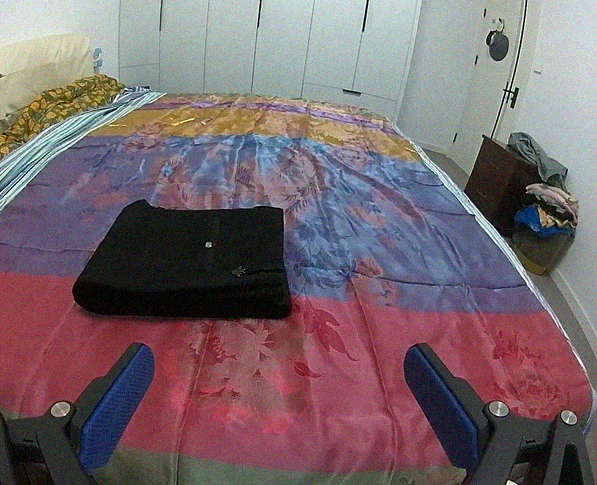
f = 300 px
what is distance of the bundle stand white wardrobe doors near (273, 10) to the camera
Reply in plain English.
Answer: 1686 millimeters.
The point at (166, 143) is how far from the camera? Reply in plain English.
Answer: It's 821 millimeters away.
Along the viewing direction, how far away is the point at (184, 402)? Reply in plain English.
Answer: Maybe 254 millimeters.
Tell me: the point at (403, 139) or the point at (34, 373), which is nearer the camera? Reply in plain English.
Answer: The point at (34, 373).
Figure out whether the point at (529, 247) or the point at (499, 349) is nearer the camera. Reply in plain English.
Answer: That's the point at (499, 349).
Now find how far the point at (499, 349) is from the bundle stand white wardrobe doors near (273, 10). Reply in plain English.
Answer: Straight line: 2345 millimeters.
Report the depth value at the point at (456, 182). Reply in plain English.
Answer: The depth is 2236 millimeters.
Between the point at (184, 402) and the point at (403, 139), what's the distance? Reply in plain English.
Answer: approx 1278 millimeters
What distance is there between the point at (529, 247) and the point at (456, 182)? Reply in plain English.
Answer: I get 1014 millimeters.
